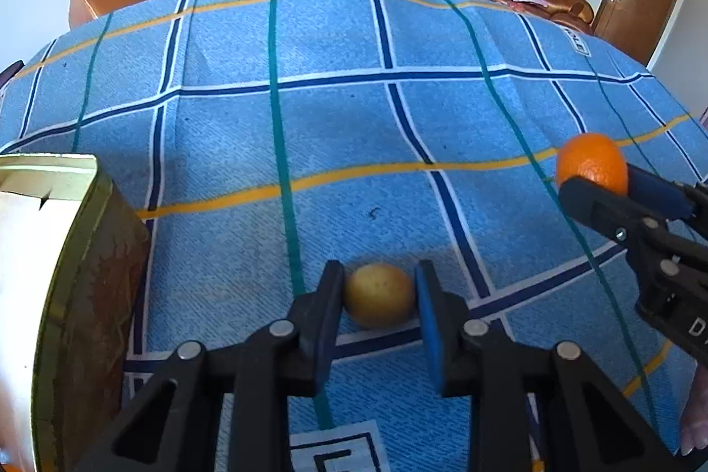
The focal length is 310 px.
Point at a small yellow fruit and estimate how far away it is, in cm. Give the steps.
Pixel: (381, 295)
Edges: (375, 262), (384, 329)
Span in pixels = √((384 - 375)² + (329 - 262)²) = 68 px
Real span ≈ 2.5 cm
Depth = focal length × real span / span in pixels = 310 × 2.5 / 68 = 11.4 cm
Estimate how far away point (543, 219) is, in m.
0.160
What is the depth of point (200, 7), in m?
0.177
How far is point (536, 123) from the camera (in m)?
0.210
